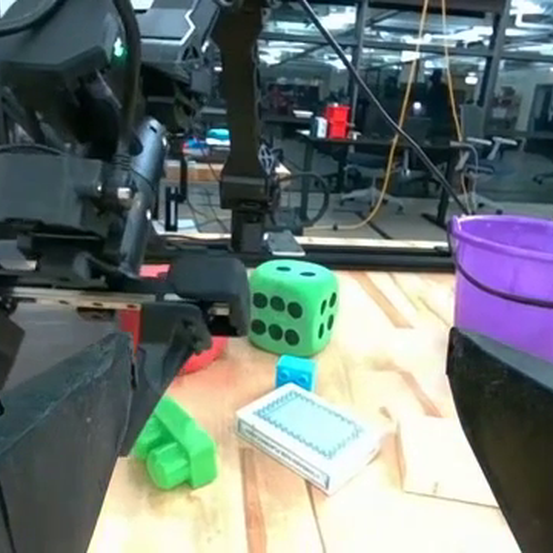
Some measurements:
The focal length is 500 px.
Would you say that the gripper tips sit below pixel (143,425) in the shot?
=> no
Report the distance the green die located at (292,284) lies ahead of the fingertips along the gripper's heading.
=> about 0.349 meters
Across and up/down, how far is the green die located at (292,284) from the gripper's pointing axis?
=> right 0.026 meters and down 0.125 meters
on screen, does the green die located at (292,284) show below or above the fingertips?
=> above
